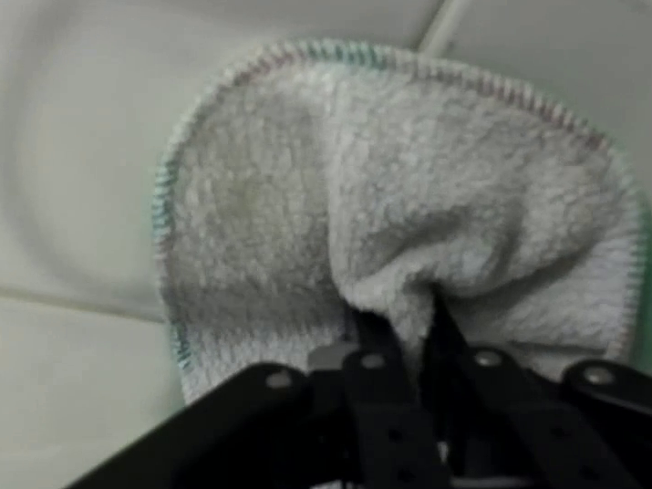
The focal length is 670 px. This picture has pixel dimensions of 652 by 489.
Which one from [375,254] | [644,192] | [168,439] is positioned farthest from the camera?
[644,192]

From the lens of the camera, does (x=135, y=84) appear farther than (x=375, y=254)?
No

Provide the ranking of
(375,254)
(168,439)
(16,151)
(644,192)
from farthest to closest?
(644,192), (375,254), (16,151), (168,439)

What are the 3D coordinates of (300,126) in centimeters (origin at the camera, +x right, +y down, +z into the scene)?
(-0.5, -2.4, 13.6)

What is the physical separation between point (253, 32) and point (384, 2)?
0.082 ft

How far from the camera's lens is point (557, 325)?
162 mm

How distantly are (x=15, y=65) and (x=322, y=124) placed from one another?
58mm

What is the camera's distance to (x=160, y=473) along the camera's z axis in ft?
0.31

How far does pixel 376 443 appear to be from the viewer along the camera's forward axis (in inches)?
3.78

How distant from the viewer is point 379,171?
138 millimetres

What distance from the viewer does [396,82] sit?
0.438 ft

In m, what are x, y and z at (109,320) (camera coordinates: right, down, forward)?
(-0.050, 0.018, 0.151)

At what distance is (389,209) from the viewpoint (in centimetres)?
14.1

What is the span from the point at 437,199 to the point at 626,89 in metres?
0.05

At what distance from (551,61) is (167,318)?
10.0cm

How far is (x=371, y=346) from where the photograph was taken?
0.13 metres

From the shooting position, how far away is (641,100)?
0.16 metres

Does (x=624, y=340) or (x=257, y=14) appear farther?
(x=624, y=340)

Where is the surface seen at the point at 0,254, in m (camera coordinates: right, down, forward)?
(-0.067, 0.002, 0.133)

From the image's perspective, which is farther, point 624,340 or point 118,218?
point 624,340

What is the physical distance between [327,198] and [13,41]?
0.222 ft

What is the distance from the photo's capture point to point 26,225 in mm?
131

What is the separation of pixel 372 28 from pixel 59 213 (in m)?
0.07
